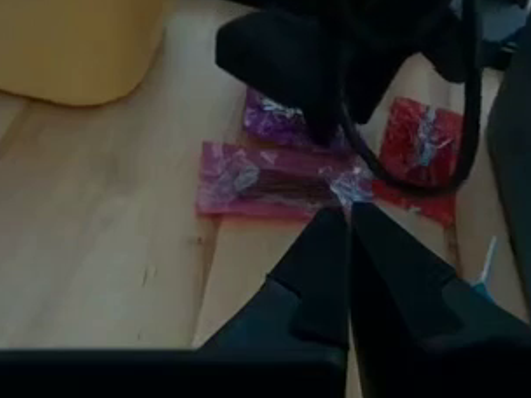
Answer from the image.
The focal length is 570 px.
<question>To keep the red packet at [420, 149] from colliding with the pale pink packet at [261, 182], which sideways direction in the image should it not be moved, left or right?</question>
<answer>Left.</answer>
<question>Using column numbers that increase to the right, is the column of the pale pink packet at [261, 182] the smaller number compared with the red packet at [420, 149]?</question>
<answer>Yes.</answer>
